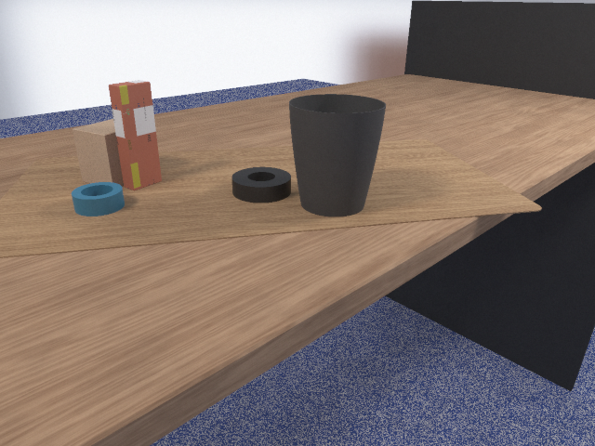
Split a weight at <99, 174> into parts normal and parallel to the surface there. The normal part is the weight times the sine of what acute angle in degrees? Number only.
0
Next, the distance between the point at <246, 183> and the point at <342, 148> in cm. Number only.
12.8
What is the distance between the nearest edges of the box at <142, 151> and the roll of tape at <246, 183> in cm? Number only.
9.4
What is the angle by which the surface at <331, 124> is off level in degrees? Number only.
87
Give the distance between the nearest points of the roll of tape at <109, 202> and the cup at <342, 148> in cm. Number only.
18.7
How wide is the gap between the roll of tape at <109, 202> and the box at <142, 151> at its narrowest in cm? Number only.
2.6
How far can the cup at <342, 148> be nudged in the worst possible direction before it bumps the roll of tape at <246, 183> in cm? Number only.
1.5
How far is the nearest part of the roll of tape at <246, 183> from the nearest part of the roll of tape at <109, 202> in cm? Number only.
11.9
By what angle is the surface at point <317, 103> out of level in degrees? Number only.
87
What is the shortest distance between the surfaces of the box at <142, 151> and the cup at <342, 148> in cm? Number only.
16.7
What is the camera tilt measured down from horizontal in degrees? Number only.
25
